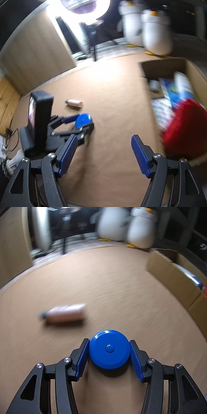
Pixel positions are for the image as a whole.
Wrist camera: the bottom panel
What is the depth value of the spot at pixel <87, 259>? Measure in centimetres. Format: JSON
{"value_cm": 24.2}
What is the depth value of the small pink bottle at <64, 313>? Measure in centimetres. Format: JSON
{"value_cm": 12.8}
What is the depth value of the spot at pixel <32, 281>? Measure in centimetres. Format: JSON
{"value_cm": 19.5}
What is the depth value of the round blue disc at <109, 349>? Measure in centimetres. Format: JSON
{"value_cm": 10.0}
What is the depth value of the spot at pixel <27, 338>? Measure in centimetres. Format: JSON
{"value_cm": 11.9}
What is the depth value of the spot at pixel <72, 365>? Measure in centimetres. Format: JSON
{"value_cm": 7.1}
